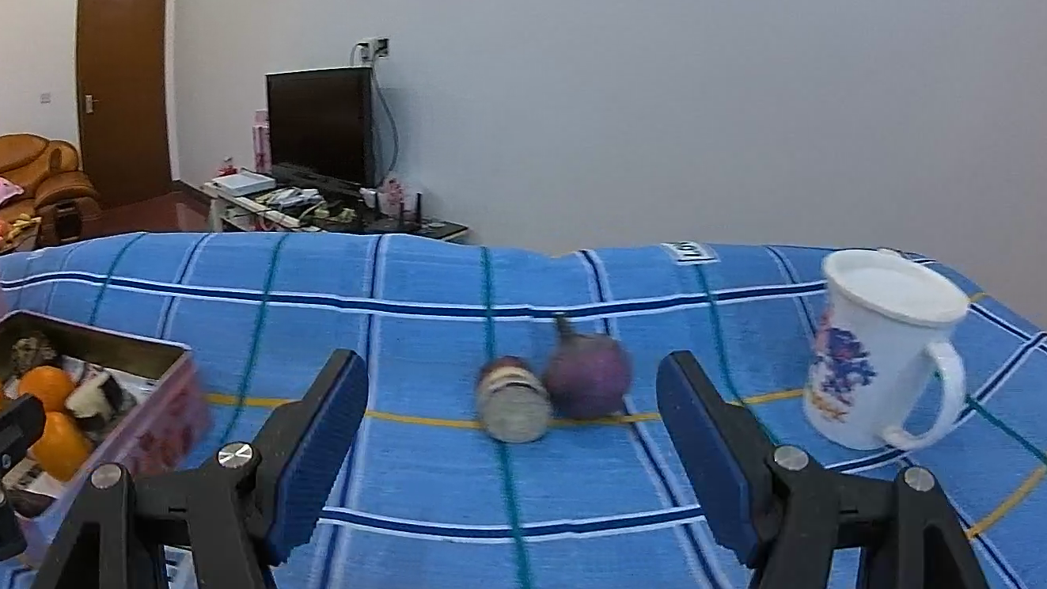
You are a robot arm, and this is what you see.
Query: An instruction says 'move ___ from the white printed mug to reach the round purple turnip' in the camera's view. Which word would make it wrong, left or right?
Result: right
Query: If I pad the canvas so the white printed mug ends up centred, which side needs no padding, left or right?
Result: left
